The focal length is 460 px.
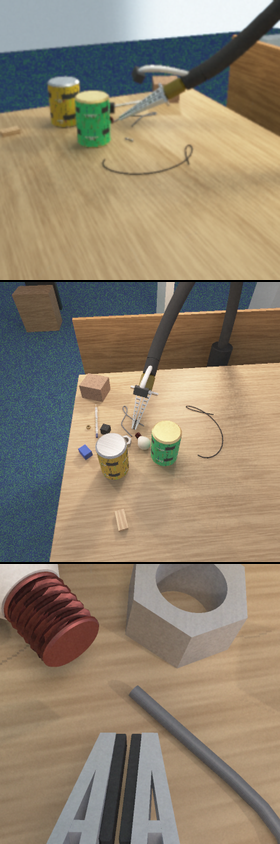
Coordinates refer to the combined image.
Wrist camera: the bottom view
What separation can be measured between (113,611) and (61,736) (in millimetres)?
43

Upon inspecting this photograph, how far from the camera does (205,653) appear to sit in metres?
0.135

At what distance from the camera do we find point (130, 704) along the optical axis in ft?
0.418

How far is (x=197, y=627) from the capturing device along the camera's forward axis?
0.121 metres

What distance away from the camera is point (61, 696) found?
125mm

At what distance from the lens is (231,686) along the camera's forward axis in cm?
13.6

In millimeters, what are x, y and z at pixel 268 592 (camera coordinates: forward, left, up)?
(154, -44, 38)

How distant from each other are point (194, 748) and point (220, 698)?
0.066ft

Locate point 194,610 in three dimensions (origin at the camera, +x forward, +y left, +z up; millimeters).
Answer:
(145, -18, 30)

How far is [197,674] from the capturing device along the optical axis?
135mm

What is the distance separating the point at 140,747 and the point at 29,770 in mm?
31

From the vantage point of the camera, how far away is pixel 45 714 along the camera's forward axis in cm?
12.2

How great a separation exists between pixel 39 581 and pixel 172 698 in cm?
4.8

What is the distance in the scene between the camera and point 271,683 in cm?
13.8
